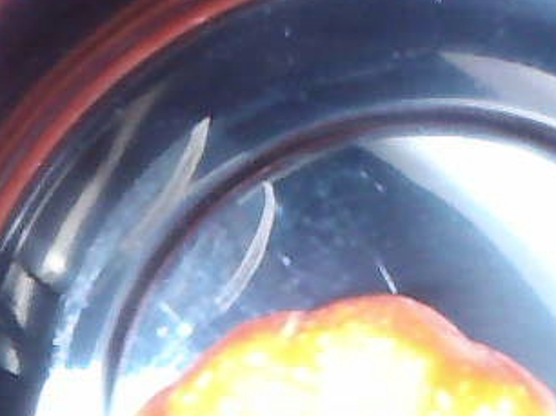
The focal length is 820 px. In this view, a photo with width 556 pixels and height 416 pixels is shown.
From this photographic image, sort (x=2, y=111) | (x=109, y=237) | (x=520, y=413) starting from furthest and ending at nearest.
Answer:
1. (x=109, y=237)
2. (x=2, y=111)
3. (x=520, y=413)

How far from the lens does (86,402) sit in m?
0.161

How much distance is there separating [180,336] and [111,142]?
0.044 m

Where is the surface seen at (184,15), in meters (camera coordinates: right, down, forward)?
(-0.016, -0.033, 0.148)

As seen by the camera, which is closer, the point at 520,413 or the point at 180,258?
the point at 520,413

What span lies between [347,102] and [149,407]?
0.266 ft

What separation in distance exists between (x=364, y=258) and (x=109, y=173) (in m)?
0.054

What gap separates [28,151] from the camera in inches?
5.83

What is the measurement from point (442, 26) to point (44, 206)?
0.080 metres

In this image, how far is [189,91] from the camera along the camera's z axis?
15.8 cm

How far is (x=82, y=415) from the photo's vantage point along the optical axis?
0.525 feet

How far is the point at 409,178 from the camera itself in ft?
0.565

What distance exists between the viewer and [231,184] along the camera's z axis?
0.176m

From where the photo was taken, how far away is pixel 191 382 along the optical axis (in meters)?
0.105

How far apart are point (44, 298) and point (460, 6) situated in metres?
0.094

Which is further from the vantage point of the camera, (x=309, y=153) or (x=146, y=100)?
(x=309, y=153)

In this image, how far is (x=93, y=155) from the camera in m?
0.156

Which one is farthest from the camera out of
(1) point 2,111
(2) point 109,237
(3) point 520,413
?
(2) point 109,237

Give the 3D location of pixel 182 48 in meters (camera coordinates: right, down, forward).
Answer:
(-0.017, -0.028, 0.153)

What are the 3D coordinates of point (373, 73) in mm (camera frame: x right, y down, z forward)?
(19, -26, 162)

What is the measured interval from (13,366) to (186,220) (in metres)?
0.045

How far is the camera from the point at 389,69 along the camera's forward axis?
0.161m

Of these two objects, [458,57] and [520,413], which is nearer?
[520,413]
